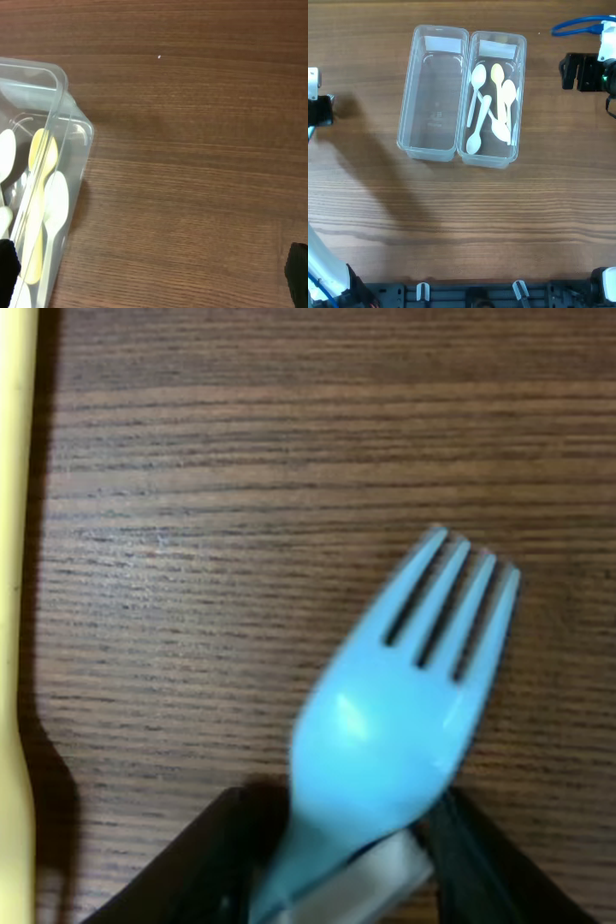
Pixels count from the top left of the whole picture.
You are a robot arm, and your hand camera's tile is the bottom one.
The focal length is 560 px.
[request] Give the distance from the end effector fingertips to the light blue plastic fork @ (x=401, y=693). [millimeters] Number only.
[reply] 23
